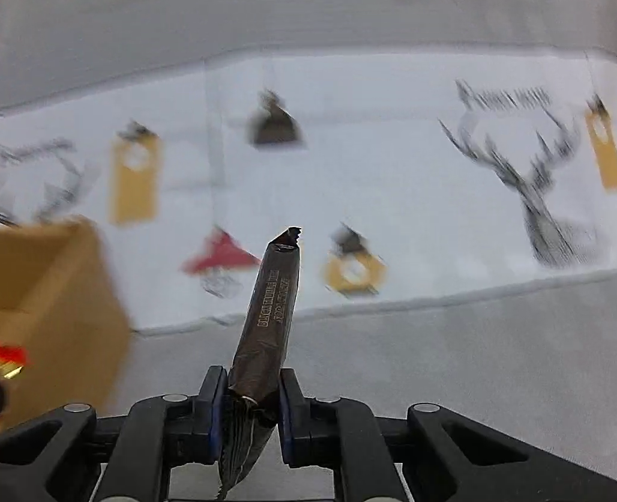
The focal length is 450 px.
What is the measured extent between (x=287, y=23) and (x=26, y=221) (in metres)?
0.41

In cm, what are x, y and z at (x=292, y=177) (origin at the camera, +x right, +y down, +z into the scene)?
(-1.7, -8.0, 48.2)

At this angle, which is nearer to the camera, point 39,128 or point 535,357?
point 535,357

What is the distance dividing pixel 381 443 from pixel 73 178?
1.708ft

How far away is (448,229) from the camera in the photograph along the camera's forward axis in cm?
46.2

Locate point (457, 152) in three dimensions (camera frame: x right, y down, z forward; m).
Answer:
(0.174, -0.114, 0.492)

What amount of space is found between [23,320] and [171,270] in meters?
0.21

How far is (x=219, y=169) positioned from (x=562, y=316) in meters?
0.39

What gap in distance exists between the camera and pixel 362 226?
1.525ft

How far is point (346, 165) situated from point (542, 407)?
316 millimetres

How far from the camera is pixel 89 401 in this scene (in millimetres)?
305

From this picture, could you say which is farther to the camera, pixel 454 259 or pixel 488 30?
pixel 488 30

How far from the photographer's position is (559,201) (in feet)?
1.56

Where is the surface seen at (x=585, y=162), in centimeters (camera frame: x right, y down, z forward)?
(35.7, -11.6, 48.8)

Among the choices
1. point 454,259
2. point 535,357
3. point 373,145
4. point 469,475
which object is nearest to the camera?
point 469,475

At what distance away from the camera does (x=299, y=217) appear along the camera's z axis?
469 mm

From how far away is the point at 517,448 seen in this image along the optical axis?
0.07 metres

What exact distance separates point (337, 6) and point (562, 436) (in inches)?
20.42

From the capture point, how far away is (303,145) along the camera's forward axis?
490mm

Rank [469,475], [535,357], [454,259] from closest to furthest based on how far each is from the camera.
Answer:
[469,475], [535,357], [454,259]

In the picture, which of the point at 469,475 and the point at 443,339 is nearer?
the point at 469,475

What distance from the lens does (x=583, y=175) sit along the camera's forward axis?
48.5 centimetres

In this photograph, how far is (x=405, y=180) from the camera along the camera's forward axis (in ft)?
1.58
